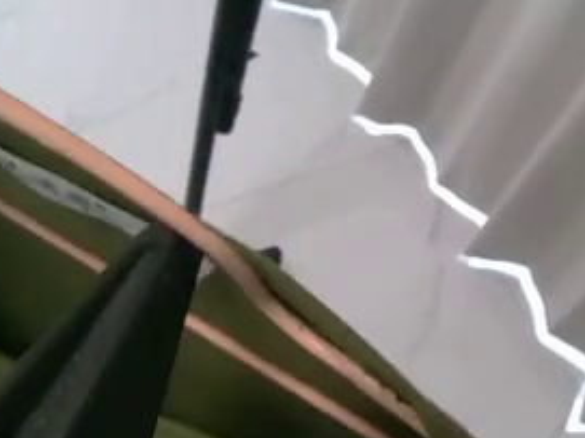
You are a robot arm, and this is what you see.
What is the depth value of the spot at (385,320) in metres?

1.33 metres

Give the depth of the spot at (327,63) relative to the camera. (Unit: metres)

1.68 metres

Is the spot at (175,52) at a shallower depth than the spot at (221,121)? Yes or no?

No

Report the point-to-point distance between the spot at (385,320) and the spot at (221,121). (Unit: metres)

0.59 metres

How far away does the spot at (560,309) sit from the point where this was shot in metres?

1.33 metres

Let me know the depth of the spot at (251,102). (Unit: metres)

1.56 metres

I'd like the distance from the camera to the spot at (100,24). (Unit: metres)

1.60 metres

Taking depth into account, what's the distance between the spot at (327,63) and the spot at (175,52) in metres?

0.34 metres

